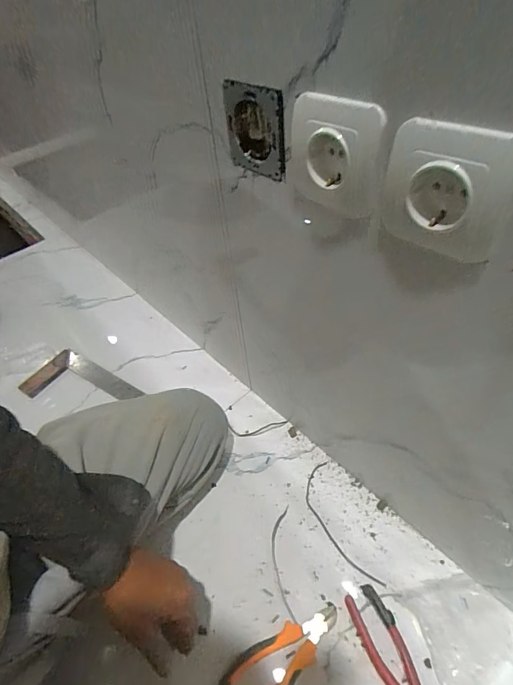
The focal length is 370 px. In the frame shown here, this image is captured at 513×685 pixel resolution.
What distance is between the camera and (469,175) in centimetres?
21.5

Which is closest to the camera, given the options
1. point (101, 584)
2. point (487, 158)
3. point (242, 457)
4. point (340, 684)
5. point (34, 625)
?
point (487, 158)

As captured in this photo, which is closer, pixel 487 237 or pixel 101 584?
pixel 487 237

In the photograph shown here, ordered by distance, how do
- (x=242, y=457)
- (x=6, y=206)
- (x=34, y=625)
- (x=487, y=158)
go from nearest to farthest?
(x=487, y=158), (x=34, y=625), (x=242, y=457), (x=6, y=206)

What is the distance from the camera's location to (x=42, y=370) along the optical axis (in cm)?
79.3

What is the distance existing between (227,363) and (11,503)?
0.473 meters

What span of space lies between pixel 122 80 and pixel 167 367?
22.15 inches

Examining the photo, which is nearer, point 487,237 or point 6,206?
point 487,237

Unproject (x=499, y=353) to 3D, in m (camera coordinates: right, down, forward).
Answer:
(0.180, 0.008, 0.275)

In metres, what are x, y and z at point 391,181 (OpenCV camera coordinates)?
(0.094, -0.112, 0.258)

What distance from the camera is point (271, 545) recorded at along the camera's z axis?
0.544m

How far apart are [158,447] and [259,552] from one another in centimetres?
21.7

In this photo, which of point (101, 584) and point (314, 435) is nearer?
point (101, 584)

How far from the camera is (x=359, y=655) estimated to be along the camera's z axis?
0.453 metres

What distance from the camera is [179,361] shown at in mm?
795

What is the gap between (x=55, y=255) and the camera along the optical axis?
1.117 meters

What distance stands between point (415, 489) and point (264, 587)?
257mm

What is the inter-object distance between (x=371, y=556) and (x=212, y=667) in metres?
0.246

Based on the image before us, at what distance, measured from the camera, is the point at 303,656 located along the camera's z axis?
441 millimetres

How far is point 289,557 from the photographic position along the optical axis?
532 millimetres

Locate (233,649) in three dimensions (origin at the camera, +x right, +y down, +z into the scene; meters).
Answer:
(-0.029, 0.383, 0.464)

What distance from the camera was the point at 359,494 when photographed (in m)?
0.581

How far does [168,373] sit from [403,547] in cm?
52.4
